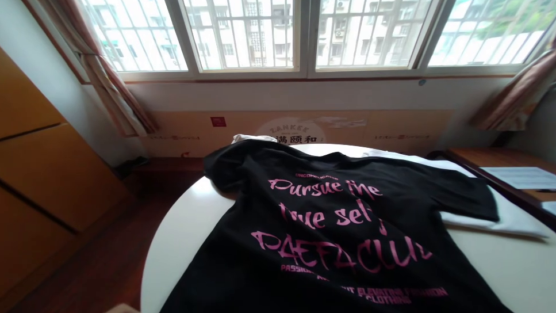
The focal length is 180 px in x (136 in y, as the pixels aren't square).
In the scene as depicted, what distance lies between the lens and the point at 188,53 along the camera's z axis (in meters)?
1.132

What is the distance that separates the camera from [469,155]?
112.7 centimetres

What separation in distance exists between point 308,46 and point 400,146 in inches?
46.42

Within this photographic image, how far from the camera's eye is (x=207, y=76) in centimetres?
126.1

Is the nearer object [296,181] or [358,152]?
[296,181]

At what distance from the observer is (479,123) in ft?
3.930

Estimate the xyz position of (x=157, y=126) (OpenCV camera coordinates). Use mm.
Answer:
(-954, -314, 1493)

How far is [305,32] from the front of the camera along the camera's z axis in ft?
3.427

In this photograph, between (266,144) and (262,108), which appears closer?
(266,144)

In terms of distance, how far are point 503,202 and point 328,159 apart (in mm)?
419

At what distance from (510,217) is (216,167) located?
26.86 inches

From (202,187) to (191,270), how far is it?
278 millimetres

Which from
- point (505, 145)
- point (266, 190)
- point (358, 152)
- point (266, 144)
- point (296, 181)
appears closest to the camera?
point (266, 190)

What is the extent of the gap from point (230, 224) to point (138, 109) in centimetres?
139.3

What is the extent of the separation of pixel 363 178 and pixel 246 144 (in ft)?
1.179

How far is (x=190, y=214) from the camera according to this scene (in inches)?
17.14

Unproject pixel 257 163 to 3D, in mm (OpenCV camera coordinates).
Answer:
(-54, 27, 516)

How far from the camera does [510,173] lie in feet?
2.984

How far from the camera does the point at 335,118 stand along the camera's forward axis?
136.7 cm

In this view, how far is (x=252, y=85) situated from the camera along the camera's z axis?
1275mm

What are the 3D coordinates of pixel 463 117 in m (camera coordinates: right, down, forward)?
(1.269, -0.352, 1.203)

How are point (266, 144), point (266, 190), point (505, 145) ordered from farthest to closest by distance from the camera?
point (505, 145) > point (266, 144) > point (266, 190)

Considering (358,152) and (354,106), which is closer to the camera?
(358,152)
